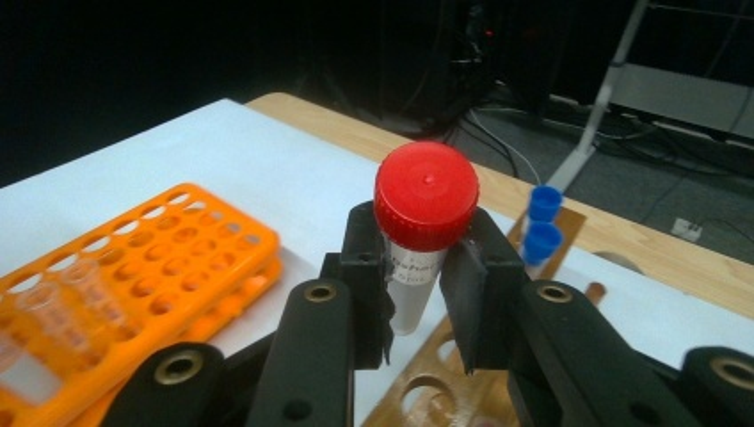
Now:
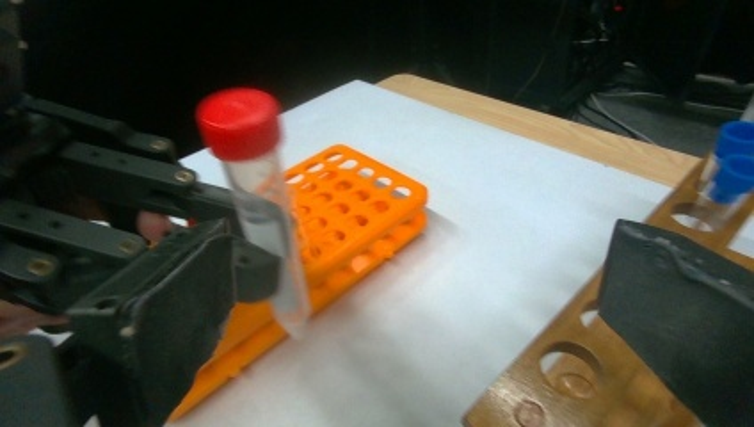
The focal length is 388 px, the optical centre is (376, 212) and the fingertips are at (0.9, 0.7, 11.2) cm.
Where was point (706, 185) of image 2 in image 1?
[521, 243]
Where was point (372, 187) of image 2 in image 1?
[219, 235]
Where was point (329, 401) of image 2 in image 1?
out of view
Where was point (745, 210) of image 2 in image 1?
[549, 272]
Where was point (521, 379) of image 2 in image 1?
out of view
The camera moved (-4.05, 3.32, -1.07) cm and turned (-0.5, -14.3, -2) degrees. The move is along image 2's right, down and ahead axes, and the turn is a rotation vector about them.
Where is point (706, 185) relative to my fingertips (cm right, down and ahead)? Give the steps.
In image 1: (521, 243)
Lens distortion: small
Corrected for the turn = (521, 243) rotated by (0.5, 14.3, 2) degrees = (644, 251)
Shift in y = 251 − 185 = 66 px
Pixels from centre = 251 − 212 = 39 px
Depth = (focal length × move down − pixels from centre × move ahead) / shift = (388 × 3.32 − 39 × (-1.07)) / 66 = (1288.16 − (-41.73)) / 66 = 1329.89 / 66 = 20.1 cm
Right of the camera ≈ 17.3 cm
Down from the camera ≈ -1.5 cm
Offset = (right, down, depth) − fingertips = (17.3, -1.5, 20.1) − (0.9, 0.7, 11.2) = (16.4, -2.2, 8.9) cm
If I closed now, would that point be between the fingertips? no
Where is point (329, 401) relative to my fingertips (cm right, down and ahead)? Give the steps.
In image 1: out of view, so can't triangulate
Depth by eye ≈ 23.9 cm
Right of the camera = (x − centre x) × depth / focal length = (329 − 376) × 23.9 / 388 = -2.9 cm
Down from the camera = (y − centre y) × depth / focal length = (401 − 212) × 23.9 / 388 = 11.6 cm
Offset = (right, down, depth) − fingertips = (-2.9, 11.6, 23.9) − (0.9, 0.7, 11.2) = (-3.8, 10.9, 12.7) cm
If I closed now, would that point be between the fingertips? no
